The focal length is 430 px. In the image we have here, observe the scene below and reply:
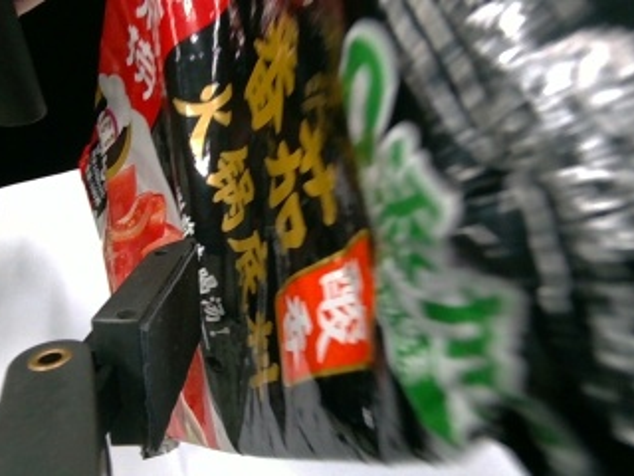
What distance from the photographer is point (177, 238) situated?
0.106 m

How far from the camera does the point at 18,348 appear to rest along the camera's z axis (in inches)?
9.97

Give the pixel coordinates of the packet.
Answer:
(482, 199)

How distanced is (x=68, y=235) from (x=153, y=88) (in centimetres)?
28.4

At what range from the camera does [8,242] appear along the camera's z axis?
0.331 meters

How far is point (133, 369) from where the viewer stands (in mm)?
75

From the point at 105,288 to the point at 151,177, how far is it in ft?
0.695

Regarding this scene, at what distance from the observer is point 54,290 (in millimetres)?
290

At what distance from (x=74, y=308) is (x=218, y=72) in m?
0.249

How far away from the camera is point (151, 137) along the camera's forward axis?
11.2 centimetres

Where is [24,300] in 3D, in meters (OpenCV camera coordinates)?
(-0.202, 0.043, 0.282)

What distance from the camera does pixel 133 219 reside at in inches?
4.94

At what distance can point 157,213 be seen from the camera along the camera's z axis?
0.114 meters

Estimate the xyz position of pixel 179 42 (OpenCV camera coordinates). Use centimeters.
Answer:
(-3.2, -4.5, 9.7)
